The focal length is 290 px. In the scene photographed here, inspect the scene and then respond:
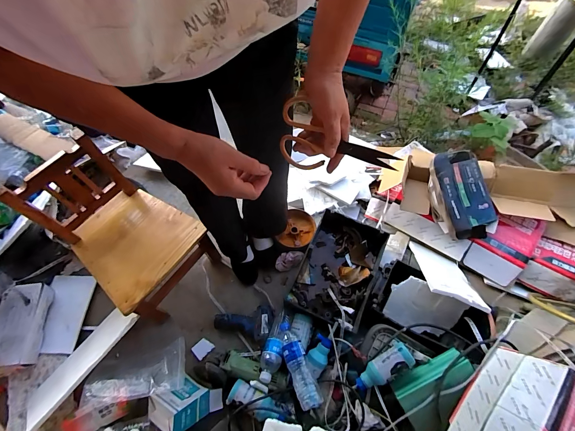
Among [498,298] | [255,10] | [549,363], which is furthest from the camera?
[498,298]

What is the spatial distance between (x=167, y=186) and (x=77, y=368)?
0.712 meters

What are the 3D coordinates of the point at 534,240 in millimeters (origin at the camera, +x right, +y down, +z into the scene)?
(897, 90, 1064)

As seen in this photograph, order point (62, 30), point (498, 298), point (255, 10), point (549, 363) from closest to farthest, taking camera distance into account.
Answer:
1. point (62, 30)
2. point (255, 10)
3. point (549, 363)
4. point (498, 298)

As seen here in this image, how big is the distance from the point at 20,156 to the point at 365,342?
1.536 meters

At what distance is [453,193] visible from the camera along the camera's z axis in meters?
1.044

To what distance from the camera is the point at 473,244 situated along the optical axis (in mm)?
1087

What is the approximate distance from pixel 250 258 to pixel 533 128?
190.9cm

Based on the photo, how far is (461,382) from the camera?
2.495 feet

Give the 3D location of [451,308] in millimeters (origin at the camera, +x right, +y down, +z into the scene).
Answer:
(529, 301, 946)

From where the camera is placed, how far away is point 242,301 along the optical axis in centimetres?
103.5

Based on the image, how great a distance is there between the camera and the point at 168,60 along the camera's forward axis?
0.839 feet

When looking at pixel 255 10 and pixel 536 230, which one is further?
pixel 536 230

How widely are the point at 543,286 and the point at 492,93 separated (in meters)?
1.922

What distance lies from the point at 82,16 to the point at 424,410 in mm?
985

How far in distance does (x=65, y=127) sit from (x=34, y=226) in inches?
20.70

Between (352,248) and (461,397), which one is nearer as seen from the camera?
(461,397)

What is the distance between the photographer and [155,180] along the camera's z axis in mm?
1282

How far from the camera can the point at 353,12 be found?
36.9 centimetres

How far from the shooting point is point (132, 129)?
15.11 inches

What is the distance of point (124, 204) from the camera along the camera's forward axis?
38.12 inches

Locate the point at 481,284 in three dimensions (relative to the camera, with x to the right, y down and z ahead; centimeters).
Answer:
(71.4, 25.3, 107.9)
